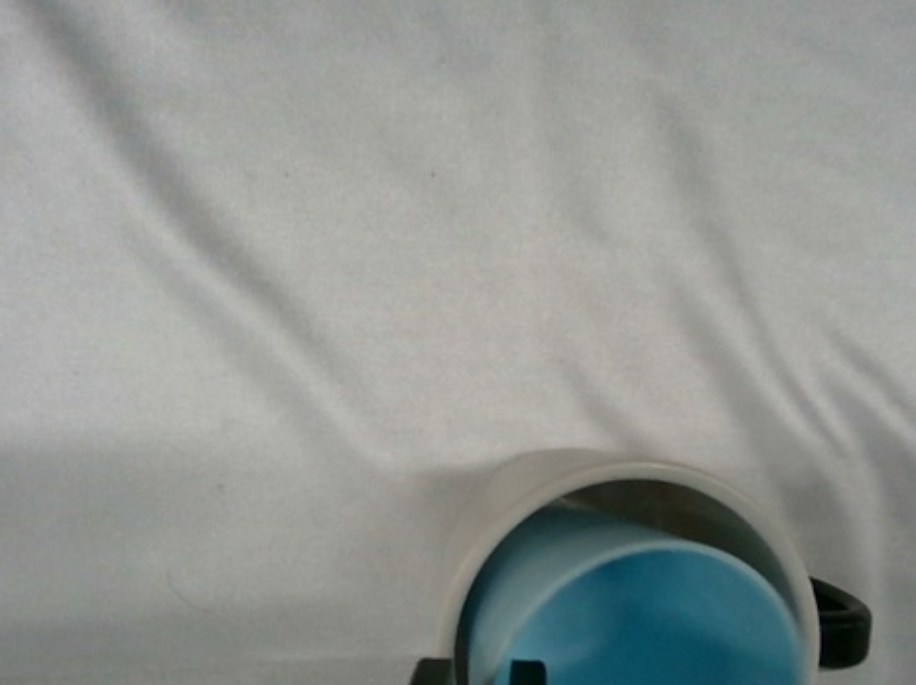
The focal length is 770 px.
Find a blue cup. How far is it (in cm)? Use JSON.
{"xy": [672, 650], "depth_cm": 22.1}
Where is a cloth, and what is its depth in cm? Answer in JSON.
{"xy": [278, 247], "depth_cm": 24.9}
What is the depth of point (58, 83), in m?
0.237
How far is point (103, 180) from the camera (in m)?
0.241
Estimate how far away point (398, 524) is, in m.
0.261
